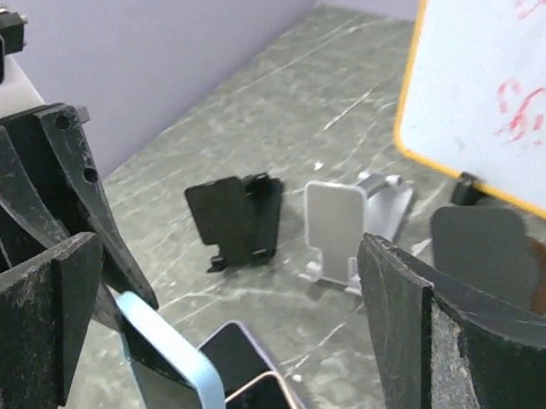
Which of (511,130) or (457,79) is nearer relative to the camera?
(511,130)

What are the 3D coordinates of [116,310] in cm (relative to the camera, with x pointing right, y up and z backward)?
(-7.6, -5.1, -23.8)

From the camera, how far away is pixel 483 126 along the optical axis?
1.454ft

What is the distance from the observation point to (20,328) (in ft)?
0.313

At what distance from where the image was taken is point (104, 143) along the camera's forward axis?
0.803 metres

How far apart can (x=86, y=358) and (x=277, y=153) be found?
0.339 metres

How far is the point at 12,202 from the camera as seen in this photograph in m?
0.242

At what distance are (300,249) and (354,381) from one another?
0.508ft

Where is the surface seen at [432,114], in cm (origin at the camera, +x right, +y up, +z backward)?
(15.5, 8.8, -48.8)

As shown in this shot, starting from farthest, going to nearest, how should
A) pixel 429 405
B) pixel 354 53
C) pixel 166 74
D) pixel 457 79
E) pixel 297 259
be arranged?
pixel 166 74, pixel 354 53, pixel 297 259, pixel 457 79, pixel 429 405

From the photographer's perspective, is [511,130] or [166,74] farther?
[166,74]

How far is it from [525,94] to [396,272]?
36.1cm

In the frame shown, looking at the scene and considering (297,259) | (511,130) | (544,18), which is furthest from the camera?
(297,259)

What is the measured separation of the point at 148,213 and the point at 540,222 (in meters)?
0.480

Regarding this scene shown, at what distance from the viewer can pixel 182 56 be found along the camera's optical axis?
32.02 inches

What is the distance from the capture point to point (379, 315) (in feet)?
0.415

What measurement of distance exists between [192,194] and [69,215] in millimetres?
251

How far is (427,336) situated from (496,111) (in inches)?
15.31

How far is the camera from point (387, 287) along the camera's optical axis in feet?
0.393

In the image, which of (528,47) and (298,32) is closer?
(528,47)

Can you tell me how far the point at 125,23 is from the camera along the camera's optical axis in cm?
74.3

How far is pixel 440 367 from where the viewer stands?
0.089 meters

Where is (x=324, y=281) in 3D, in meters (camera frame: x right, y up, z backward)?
(0.049, -0.075, -0.492)
